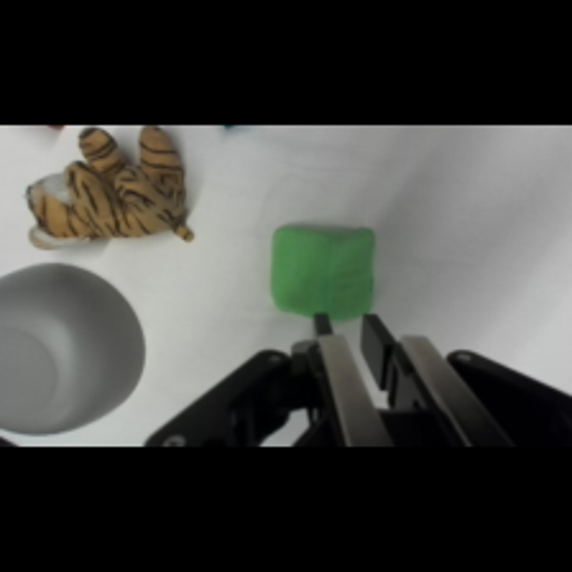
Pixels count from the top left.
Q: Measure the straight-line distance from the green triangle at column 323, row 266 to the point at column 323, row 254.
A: 0.5 inches
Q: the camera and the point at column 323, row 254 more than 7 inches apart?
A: Yep
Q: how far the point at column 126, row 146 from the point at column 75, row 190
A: 3.5 inches
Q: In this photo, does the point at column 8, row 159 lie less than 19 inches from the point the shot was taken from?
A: Yep
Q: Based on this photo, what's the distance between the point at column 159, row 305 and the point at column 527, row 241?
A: 14.8 inches
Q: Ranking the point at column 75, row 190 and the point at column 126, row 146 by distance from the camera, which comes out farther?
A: The point at column 126, row 146
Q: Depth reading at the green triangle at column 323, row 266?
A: 11.1 inches
